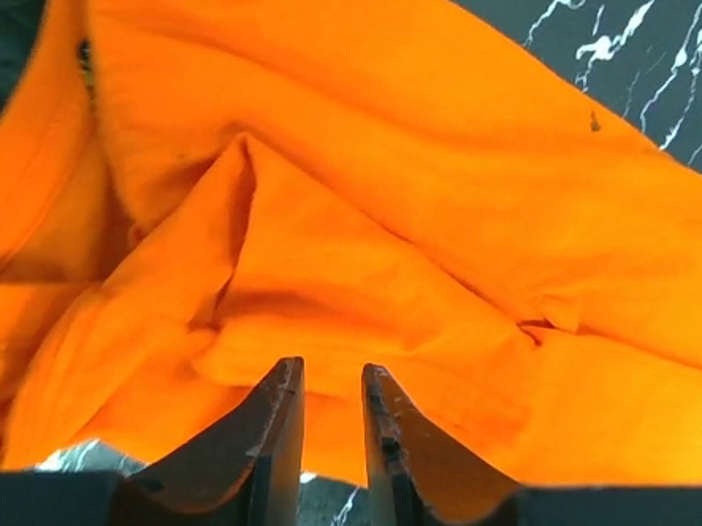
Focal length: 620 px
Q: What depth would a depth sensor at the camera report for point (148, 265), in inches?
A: 6.8
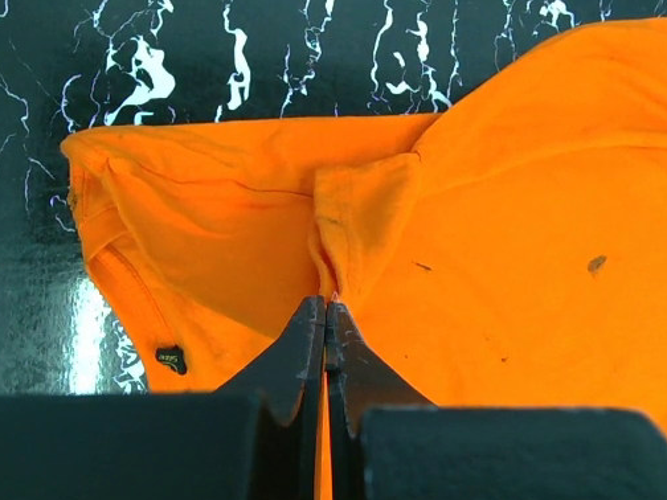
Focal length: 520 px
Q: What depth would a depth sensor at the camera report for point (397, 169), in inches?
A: 12.2
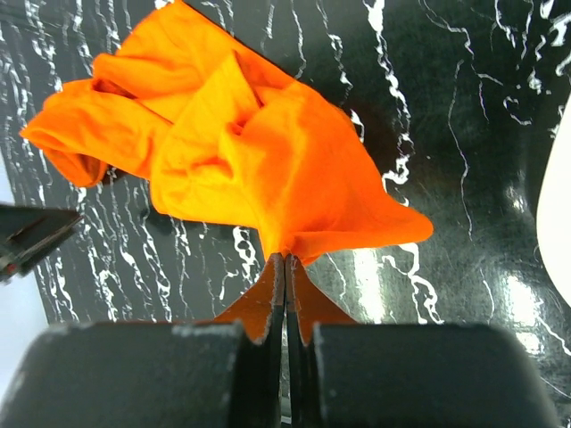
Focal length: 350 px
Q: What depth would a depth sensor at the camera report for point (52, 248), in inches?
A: 15.6
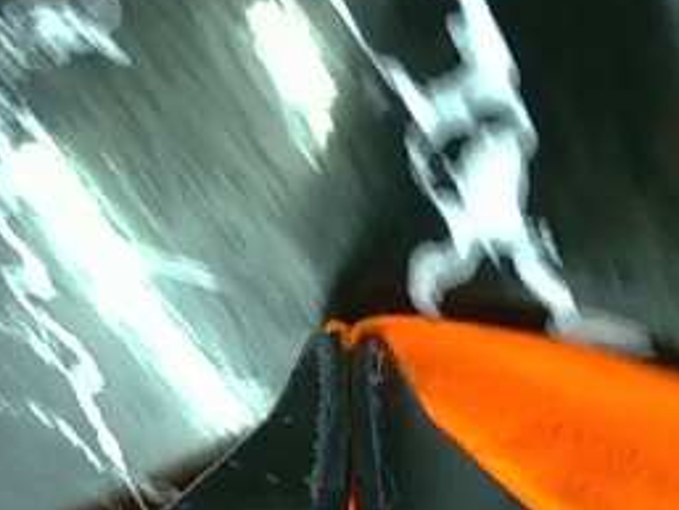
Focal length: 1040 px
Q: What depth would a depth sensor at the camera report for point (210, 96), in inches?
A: 5.3
